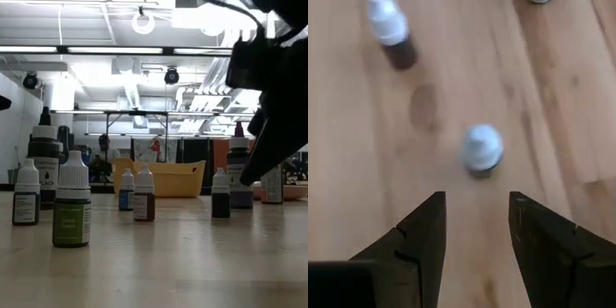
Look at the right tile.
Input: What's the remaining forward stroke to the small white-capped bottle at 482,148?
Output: Still 0.006 meters.
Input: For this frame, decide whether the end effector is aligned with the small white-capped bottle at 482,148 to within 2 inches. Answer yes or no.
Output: yes
